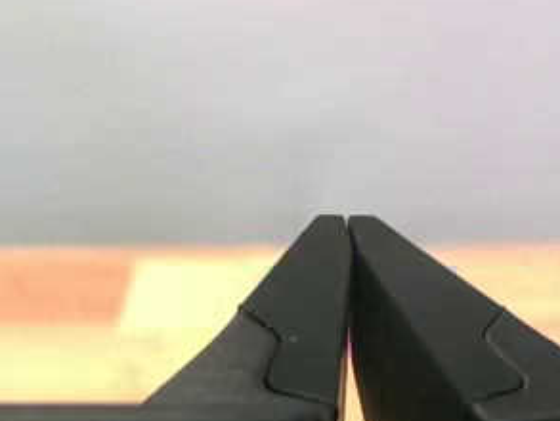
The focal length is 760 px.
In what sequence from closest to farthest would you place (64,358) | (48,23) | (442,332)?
(442,332) → (64,358) → (48,23)

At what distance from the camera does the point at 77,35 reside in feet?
3.295

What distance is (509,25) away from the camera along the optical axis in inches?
39.16

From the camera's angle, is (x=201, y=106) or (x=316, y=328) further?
(x=201, y=106)

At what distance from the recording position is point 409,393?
0.076m

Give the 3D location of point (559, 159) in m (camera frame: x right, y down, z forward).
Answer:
(0.400, -0.074, 1.078)

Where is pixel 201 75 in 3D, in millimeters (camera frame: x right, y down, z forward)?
(-108, -187, 1030)

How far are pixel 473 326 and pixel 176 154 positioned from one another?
3.369 ft

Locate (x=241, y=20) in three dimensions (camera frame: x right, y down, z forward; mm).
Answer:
(-52, -256, 995)

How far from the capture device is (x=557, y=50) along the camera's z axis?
100.8cm

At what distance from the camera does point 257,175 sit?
1.096 metres

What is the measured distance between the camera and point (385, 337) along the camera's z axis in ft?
0.286

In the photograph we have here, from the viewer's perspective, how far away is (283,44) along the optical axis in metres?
1.010

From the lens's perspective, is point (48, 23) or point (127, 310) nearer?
point (127, 310)

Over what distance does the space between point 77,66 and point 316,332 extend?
3.331 feet

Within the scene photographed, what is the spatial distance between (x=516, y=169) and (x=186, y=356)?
2.513ft

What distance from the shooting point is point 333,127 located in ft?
3.486

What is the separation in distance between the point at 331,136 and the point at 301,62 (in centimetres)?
11.8

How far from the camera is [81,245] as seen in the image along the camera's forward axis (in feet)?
3.764

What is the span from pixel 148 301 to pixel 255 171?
608 millimetres

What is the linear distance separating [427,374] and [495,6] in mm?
994

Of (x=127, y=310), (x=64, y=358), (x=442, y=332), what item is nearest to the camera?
(x=442, y=332)

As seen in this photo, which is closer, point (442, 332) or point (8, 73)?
point (442, 332)
